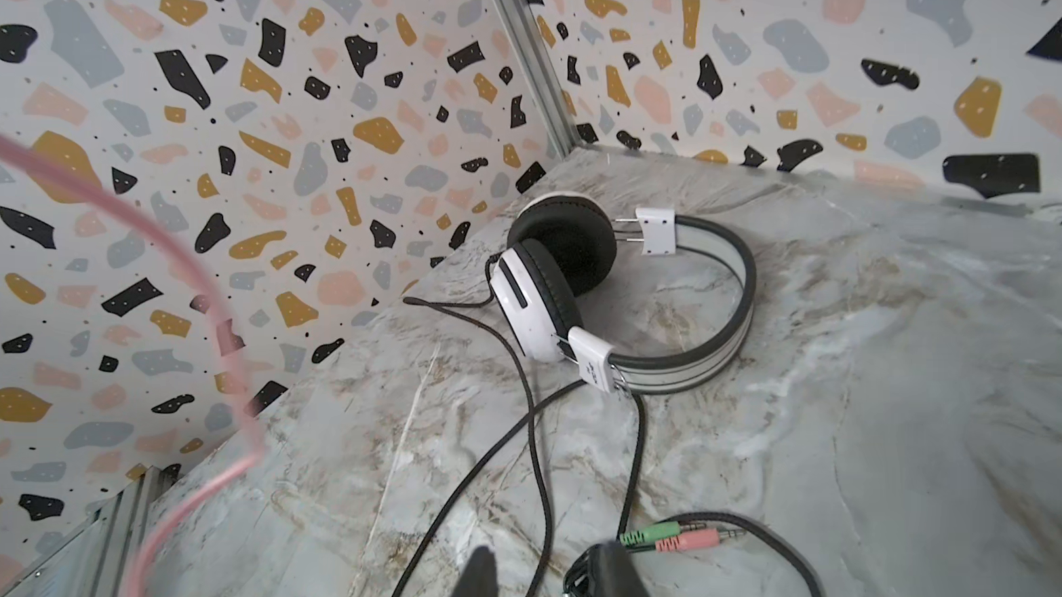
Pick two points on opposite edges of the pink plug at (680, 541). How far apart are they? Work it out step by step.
True size ≈ 3.6 cm
Edge pixels: (655, 546), (719, 536)
Size in pixels = √((719 − 655)² + (546 − 536)²) = 65 px
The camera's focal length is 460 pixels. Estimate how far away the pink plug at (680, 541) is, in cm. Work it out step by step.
Distance = focal length × true size / size in pixels = 460 × 3.6 / 65 = 25.5 cm
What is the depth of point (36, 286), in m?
0.491
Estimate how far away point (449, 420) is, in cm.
41.4
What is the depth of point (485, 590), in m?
0.078
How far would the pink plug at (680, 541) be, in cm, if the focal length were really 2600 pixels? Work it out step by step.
Distance = focal length × true size / size in pixels = 2600 × 3.6 / 65 = 144.0 cm
